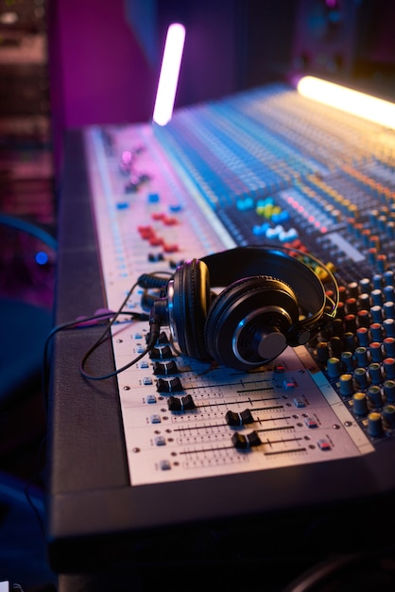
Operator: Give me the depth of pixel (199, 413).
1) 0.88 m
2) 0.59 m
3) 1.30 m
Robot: 1
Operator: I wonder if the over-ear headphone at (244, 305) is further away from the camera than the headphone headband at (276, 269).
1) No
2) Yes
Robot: 1
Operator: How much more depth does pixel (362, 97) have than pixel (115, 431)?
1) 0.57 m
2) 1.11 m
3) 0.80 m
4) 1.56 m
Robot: 1
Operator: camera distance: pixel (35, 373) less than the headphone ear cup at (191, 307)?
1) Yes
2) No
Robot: 2
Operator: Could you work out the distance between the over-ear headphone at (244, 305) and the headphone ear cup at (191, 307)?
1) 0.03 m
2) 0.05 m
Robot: 2
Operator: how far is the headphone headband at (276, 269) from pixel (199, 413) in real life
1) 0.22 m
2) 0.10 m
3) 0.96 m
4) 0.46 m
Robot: 1
